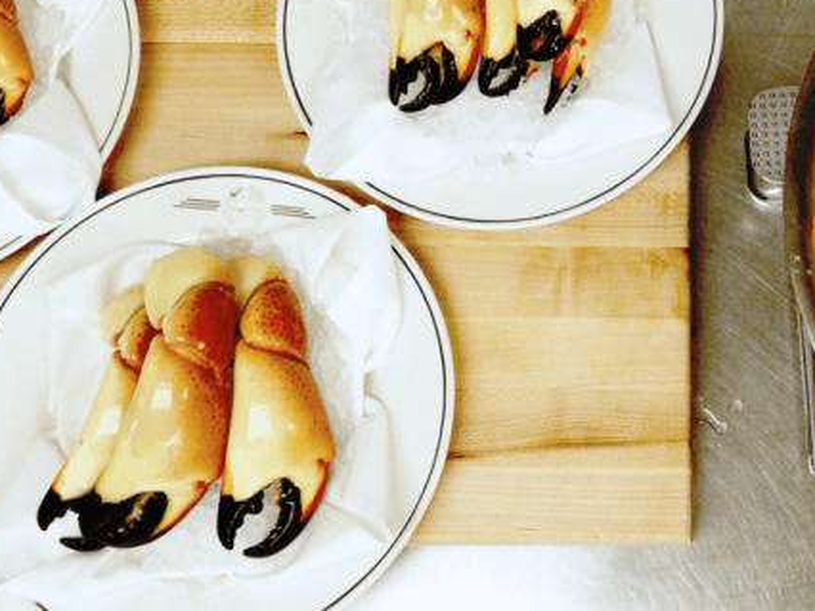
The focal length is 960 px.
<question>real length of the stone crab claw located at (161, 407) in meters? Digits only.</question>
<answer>0.160</answer>
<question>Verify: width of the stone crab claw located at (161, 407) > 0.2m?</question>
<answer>nope</answer>
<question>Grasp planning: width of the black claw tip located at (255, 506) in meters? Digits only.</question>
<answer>0.044</answer>
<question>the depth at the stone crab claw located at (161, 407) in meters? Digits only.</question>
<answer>0.495</answer>
